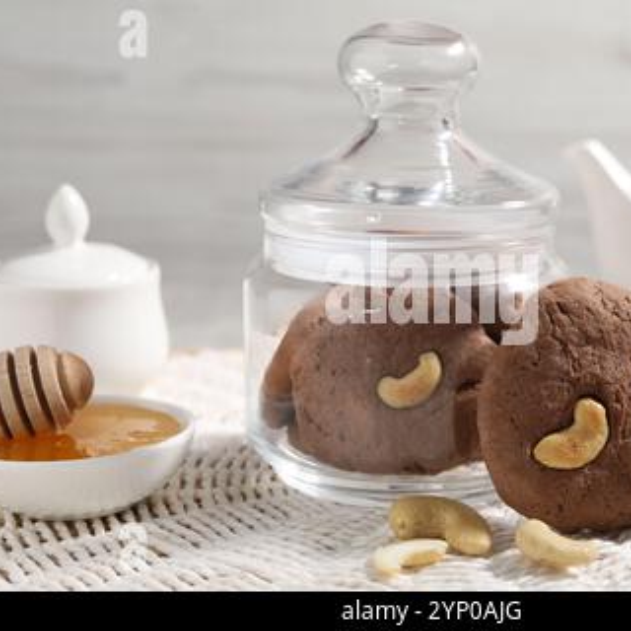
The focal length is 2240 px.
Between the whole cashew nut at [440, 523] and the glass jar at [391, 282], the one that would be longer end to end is the glass jar.
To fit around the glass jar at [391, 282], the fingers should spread 3.3 inches.
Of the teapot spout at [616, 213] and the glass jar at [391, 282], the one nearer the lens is the glass jar.
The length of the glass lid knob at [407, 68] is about 1.7 inches.
